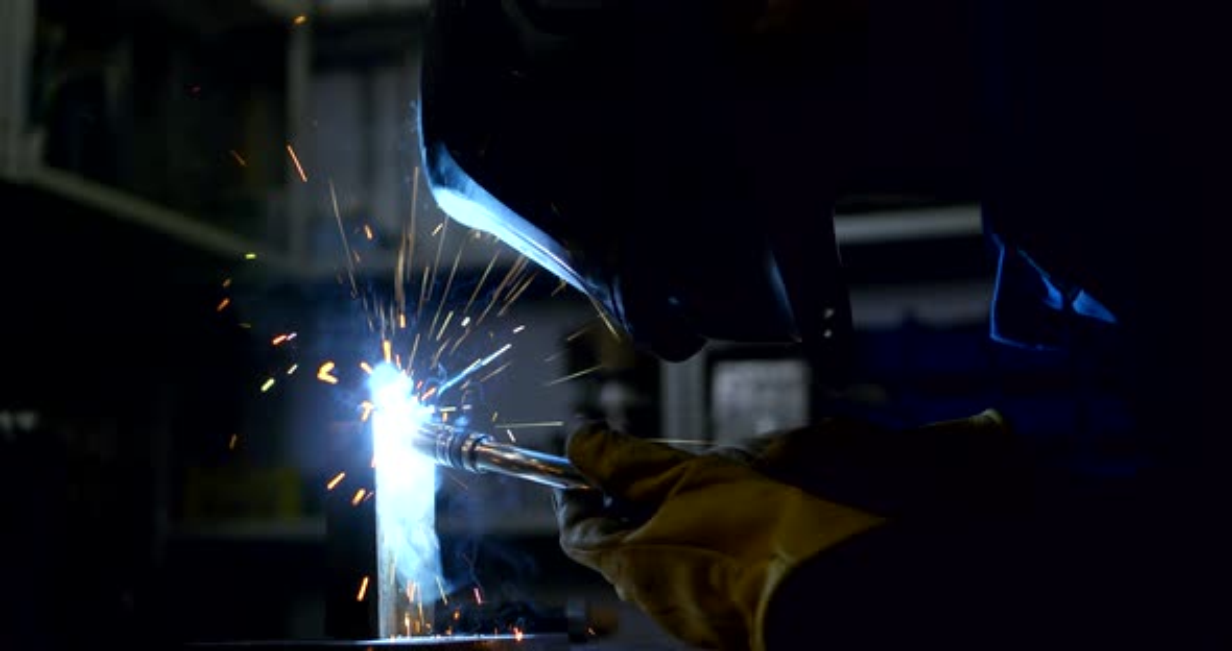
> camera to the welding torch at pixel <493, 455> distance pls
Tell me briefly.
The estimated depth of the welding torch at pixel <493, 455> from the camera is 113.1 centimetres.
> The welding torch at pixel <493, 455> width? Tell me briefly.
Width-wise, the welding torch at pixel <493, 455> comes in at 1.9 centimetres.
